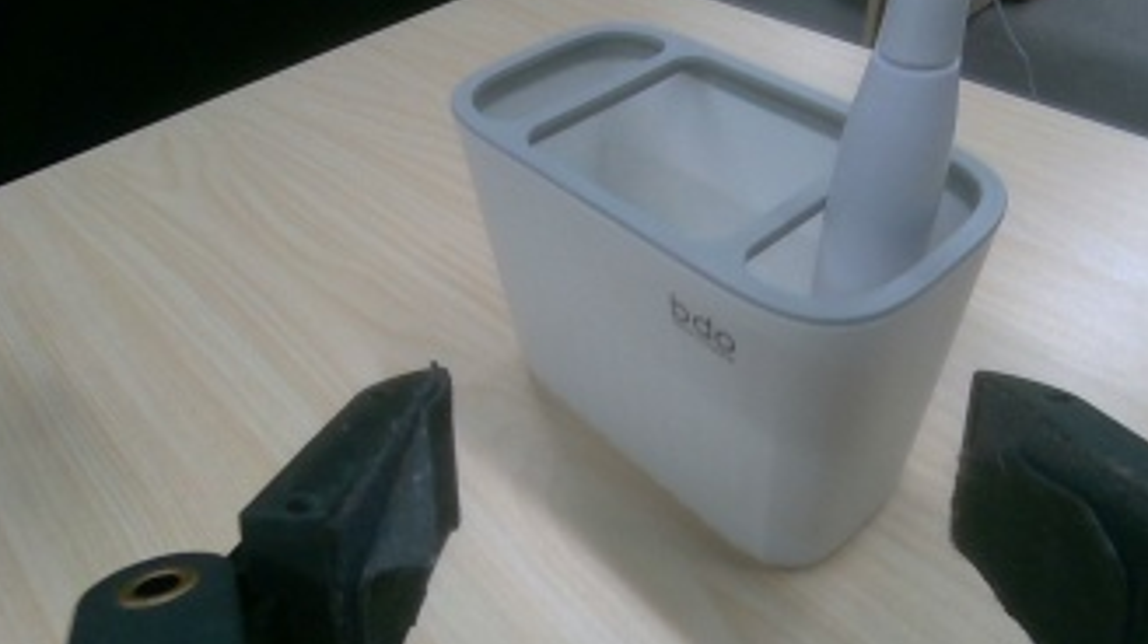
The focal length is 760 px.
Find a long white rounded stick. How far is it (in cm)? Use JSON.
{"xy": [887, 183], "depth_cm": 15.5}
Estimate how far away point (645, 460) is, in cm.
25.2
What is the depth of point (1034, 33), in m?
1.697
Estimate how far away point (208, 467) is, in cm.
27.4
